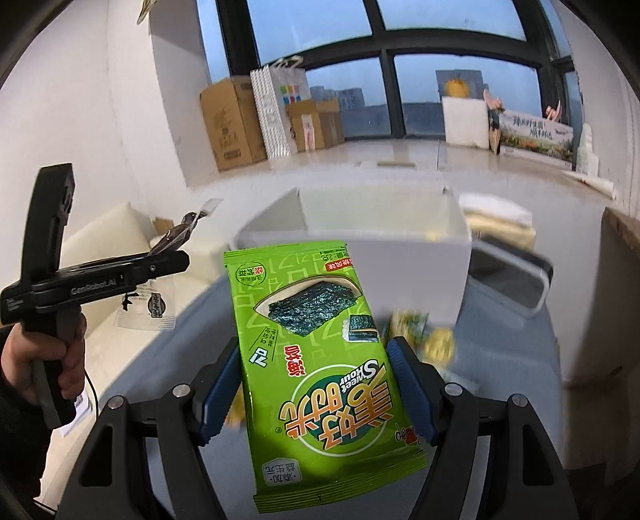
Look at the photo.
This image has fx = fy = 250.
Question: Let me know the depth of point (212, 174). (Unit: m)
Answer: 0.935

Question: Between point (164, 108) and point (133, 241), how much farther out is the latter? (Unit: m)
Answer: 0.361

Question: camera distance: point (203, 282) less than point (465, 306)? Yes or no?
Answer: No

